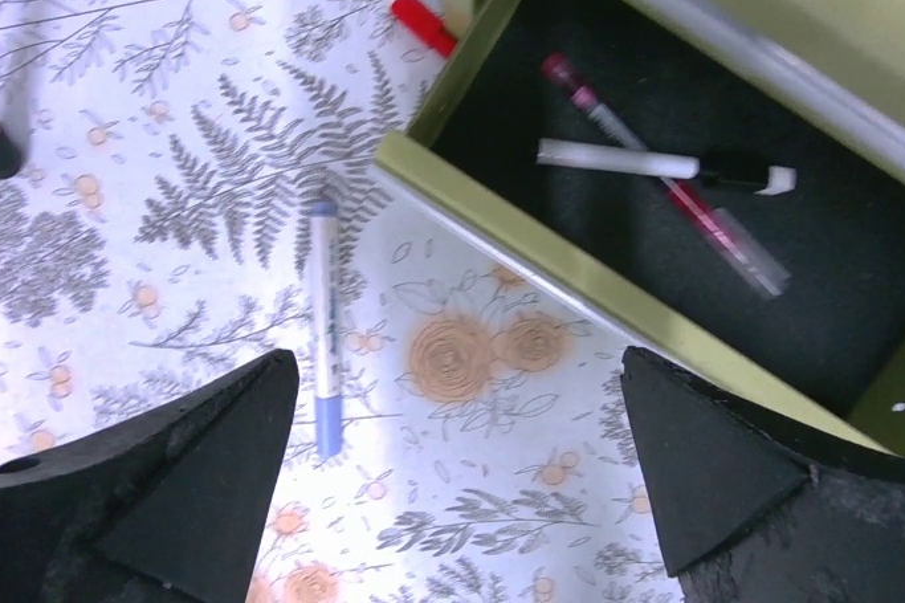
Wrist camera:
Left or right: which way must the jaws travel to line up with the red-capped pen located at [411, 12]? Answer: left
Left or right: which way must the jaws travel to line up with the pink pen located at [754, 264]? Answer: right
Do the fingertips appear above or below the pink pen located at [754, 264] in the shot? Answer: below
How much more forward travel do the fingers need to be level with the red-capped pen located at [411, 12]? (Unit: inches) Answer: 7.0
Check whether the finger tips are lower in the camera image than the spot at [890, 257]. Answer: yes
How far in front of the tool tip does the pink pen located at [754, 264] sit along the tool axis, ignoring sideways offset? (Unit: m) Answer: 0.087
